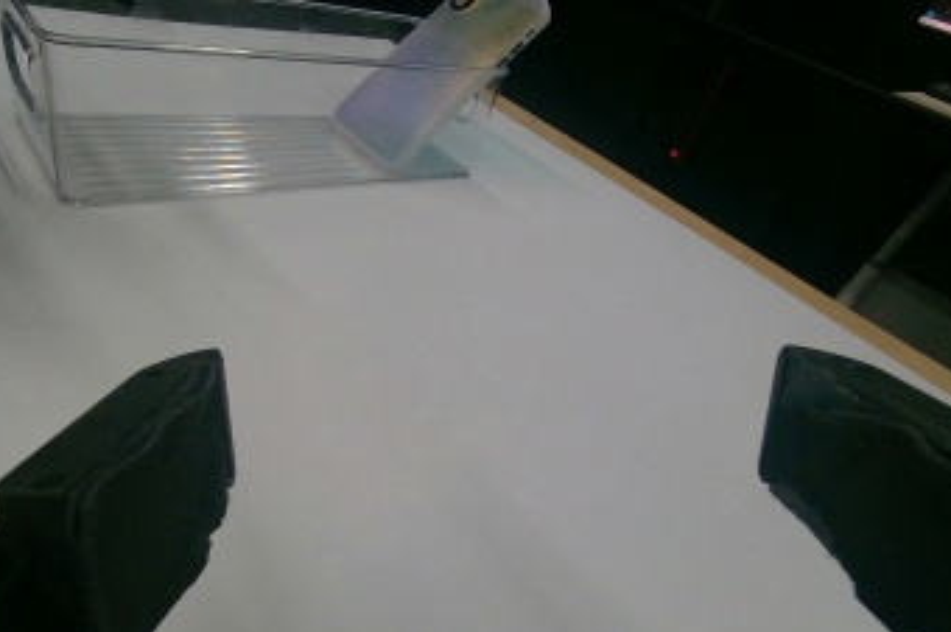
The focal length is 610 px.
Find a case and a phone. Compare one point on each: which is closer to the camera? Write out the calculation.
Case: pixel (180, 93), depth ≈ 31.0 cm
Phone: pixel (476, 32), depth ≈ 38.8 cm
Compare the depths: 31.0 < 38.8
Closer to the camera: case
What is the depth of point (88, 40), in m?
0.228
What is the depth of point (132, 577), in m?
0.066
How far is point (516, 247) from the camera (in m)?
0.356
